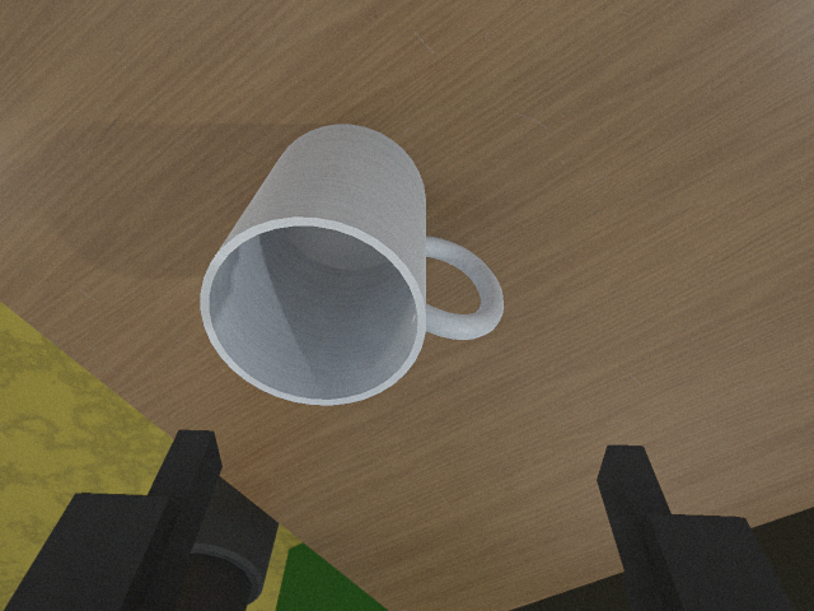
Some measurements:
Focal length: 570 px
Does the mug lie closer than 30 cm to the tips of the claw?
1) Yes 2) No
1

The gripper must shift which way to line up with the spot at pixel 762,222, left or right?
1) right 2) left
1

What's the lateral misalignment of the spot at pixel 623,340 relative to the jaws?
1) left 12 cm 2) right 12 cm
2

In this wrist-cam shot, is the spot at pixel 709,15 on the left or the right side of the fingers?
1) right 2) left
1

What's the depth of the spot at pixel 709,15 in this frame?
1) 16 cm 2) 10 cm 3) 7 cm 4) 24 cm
4

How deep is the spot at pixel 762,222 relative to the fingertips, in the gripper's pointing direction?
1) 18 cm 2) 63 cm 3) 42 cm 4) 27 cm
1

